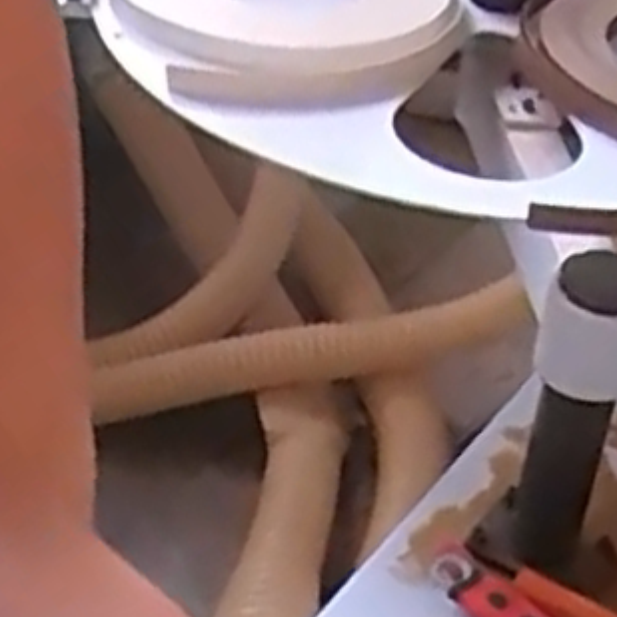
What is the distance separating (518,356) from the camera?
213.7 cm

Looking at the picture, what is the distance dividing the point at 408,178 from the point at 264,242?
131.8cm

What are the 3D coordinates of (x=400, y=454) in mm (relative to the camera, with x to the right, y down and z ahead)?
(138, 219, 1963)

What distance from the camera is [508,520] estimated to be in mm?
1113

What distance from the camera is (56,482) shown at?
0.427 meters

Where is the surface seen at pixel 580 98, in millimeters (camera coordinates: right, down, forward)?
(225, -174, 1078)

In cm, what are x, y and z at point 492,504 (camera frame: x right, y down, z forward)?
(16.2, 17.3, 114.5)

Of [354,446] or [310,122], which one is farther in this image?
[354,446]

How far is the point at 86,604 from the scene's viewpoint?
0.405m

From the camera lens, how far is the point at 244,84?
1.046 m

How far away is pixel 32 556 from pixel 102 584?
23 millimetres

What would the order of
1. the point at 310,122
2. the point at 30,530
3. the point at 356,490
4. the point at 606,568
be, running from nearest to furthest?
1. the point at 30,530
2. the point at 310,122
3. the point at 606,568
4. the point at 356,490

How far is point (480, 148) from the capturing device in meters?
1.245

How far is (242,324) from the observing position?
2121 millimetres

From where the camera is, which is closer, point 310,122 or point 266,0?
point 310,122

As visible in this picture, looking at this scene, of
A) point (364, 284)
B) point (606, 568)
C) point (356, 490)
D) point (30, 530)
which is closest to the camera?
point (30, 530)

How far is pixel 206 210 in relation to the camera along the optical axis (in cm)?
229.8

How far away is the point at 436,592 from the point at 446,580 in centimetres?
1.4

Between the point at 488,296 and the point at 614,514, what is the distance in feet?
3.361

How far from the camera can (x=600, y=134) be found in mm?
1020

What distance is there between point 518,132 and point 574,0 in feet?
0.619

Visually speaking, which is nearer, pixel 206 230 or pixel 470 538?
pixel 470 538

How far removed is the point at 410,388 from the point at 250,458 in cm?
27.9
